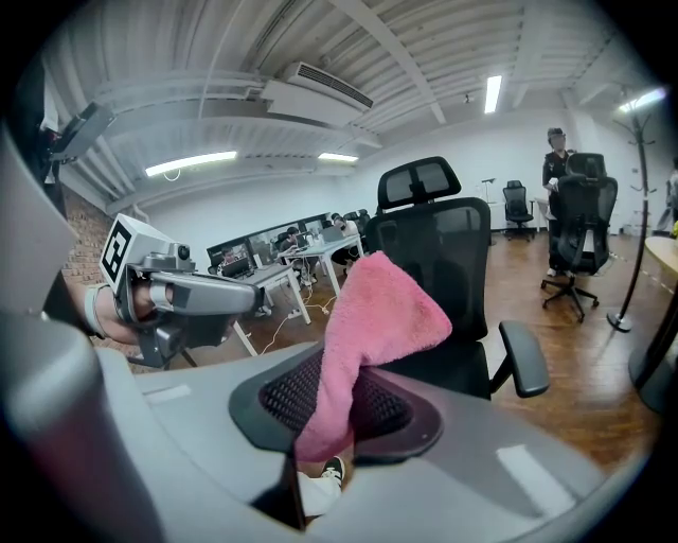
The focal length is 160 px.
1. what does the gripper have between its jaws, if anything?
it's holding a pink fuzzy cloth.
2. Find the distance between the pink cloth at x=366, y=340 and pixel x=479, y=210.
roughly 569 mm
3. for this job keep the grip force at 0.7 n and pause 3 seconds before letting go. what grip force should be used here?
0.7 n
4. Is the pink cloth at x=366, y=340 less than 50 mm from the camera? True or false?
False
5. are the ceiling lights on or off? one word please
on
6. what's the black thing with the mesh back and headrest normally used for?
it's an office chair, used for sitting on at a desk.
